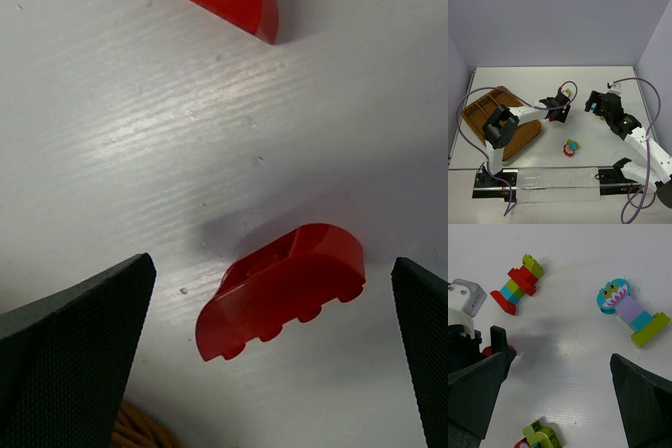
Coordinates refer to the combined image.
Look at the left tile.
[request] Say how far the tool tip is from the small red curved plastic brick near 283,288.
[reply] 12 millimetres, roughly.
